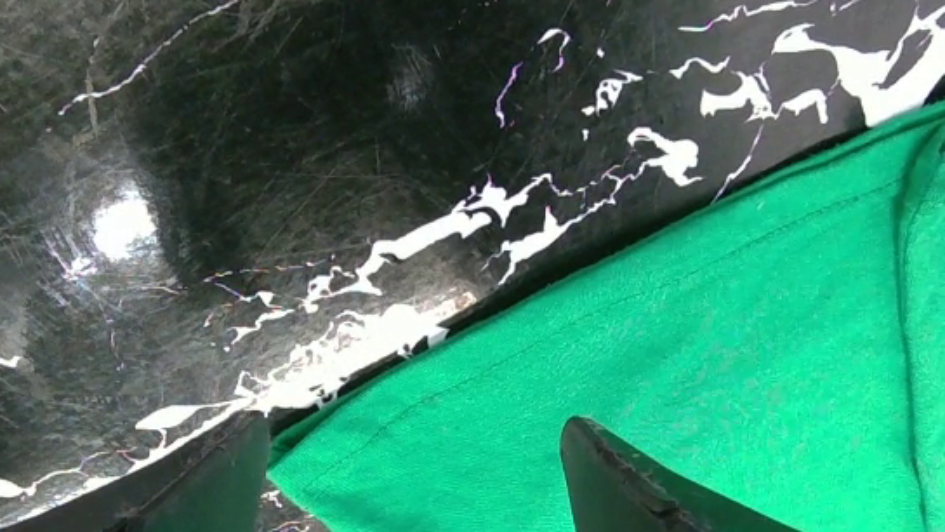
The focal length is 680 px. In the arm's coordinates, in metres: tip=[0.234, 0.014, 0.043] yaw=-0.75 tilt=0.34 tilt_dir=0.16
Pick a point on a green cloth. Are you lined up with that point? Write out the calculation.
Green cloth: pixel (780, 345)
Going straight down, the gripper lands at: (387, 344)
Offset right in the picture ≈ 0.120 m
Offset up in the picture ≈ -0.014 m
Picture right, in the arm's axes = (cos(yaw), sin(yaw)) = (cos(-0.75), sin(-0.75)) = (0.732, -0.682)
Picture up, in the arm's axes = (-sin(yaw), cos(yaw)) = (0.682, 0.732)
Move = offset right · picture right + offset up · picture up = 0.120 · (0.732, -0.682) + (-0.014) · (0.682, 0.732) = (0.078, -0.092) m
Target = tip + move = (0.234, 0.014) + (0.078, -0.092) = (0.312, -0.078) m
Length of the move = √(0.078² + (-0.092)²) = 0.121 m
Lined up (within 0.02 m)? 0.121 ≥ 0.02, so no
